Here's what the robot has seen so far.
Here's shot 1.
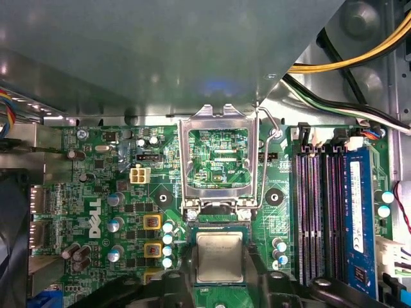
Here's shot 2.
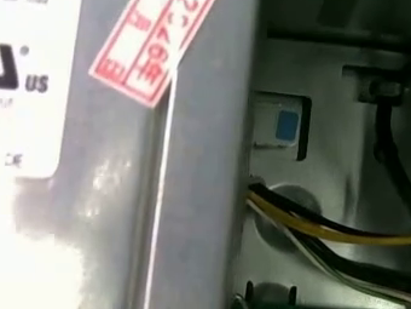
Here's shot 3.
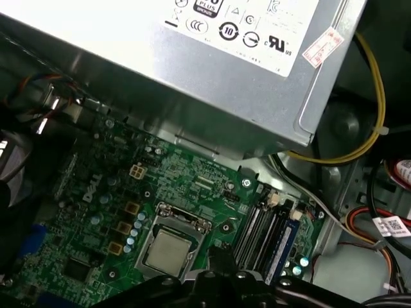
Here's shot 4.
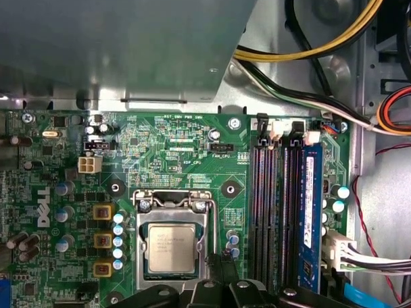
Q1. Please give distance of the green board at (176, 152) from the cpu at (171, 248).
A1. A straight line from the green board at (176, 152) to the cpu at (171, 248) would be 2.4in long.

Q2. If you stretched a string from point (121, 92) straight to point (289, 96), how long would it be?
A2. The distance from point (121, 92) to point (289, 96) is 4.1in.

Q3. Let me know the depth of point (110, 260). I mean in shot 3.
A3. The camera is separated from point (110, 260) by 8.5in.

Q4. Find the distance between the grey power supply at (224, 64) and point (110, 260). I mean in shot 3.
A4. Between the grey power supply at (224, 64) and point (110, 260), the distance is 7.8in.

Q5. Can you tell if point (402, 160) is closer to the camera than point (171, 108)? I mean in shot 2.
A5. nope

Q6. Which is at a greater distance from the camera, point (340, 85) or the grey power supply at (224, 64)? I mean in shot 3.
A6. Of point (340, 85) and the grey power supply at (224, 64), the more remote from the camera is point (340, 85).

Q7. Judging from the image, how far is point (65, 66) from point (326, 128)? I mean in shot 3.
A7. From point (65, 66) to point (326, 128) it is 8.6in.

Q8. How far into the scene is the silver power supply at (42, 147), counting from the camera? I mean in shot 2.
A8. From the lens, the silver power supply at (42, 147) is about 1.7in away.

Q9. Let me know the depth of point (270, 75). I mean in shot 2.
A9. Point (270, 75) lies at roughly 7.9in from the camera.

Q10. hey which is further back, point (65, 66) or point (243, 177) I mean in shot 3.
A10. Out of point (65, 66) and point (243, 177), the one further from the camera is point (243, 177).

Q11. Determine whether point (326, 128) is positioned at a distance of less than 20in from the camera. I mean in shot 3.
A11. yep

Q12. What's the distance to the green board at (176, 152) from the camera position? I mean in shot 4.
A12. The distance between the lens and the green board at (176, 152) is 6.8in.

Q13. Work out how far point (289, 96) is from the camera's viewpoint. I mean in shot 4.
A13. From where the picture was taken, point (289, 96) is about 6.7in away.

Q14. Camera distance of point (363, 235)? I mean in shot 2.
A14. Point (363, 235) is at a depth of 5.7in.

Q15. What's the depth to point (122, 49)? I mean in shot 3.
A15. In camera coordinates, point (122, 49) has a depth of 3.4in.

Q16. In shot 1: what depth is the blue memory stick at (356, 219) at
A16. Seen from the camera, the blue memory stick at (356, 219) lies at a depth of 6.0in.

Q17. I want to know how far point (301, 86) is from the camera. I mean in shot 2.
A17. The depth at point (301, 86) is 7.8in.

